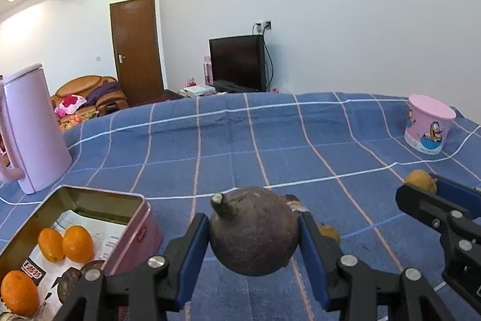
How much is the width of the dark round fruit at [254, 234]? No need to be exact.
That'd be about 44 mm.
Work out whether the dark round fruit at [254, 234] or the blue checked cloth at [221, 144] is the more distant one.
That would be the blue checked cloth.
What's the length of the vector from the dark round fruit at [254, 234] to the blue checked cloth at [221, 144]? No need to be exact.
Estimated: 270 mm.
